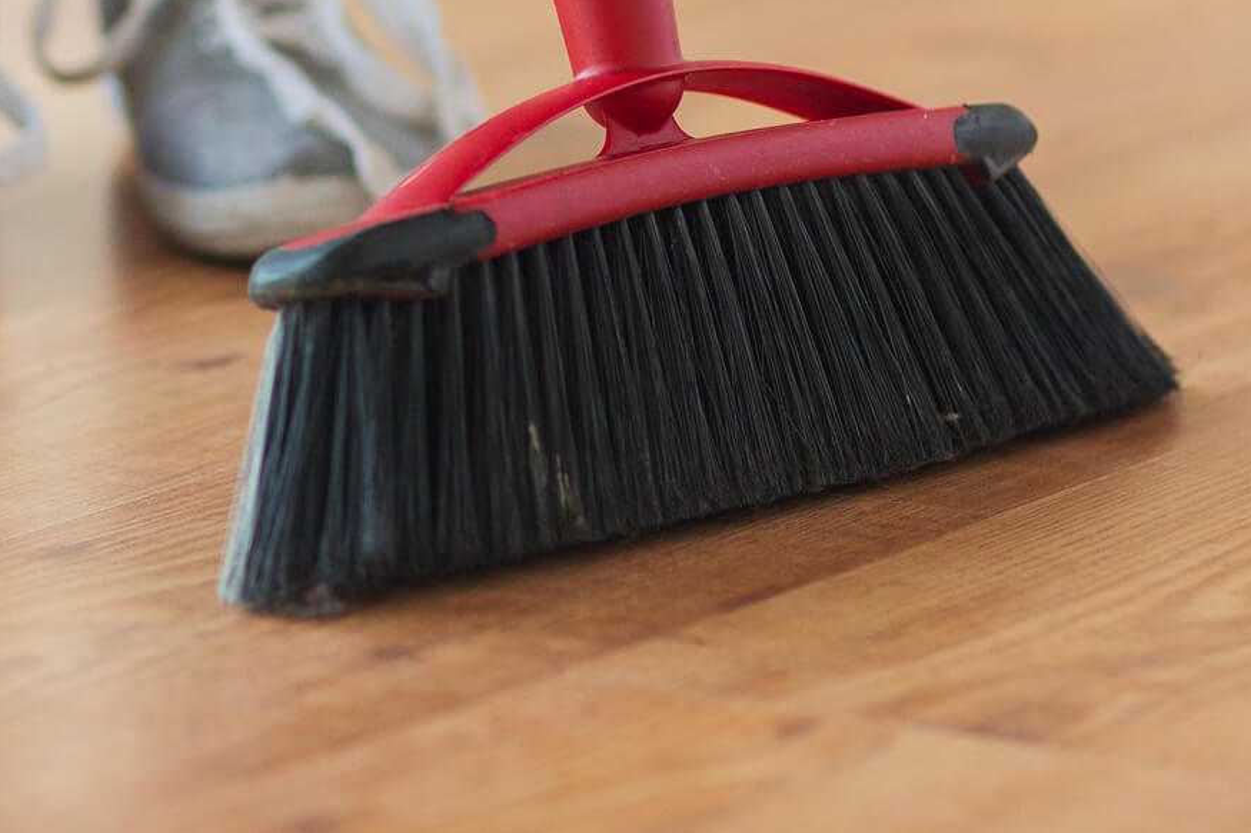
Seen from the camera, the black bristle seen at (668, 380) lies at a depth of 129 cm.
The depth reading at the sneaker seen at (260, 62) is 154 cm.
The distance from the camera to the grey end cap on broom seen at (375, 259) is 125 cm.
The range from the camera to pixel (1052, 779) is 118 cm.
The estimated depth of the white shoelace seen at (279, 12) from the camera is 158 cm.
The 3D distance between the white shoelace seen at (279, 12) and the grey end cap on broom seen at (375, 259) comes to 34 cm.
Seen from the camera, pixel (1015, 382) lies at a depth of 134 cm.
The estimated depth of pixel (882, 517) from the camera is 131 cm.
